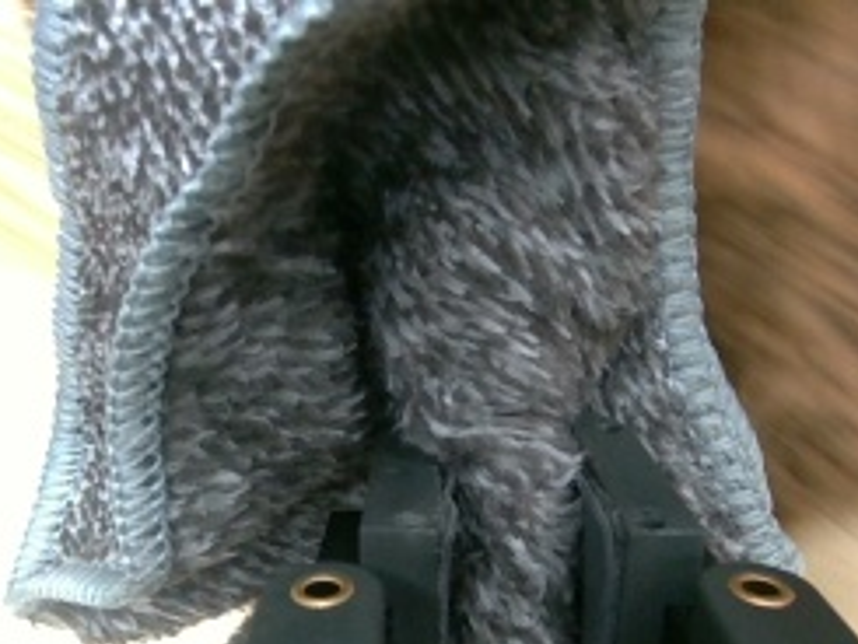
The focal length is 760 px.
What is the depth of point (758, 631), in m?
0.064
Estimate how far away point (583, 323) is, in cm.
9.0
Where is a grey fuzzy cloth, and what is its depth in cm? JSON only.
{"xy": [376, 183], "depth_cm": 8.8}
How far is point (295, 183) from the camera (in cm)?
8.4
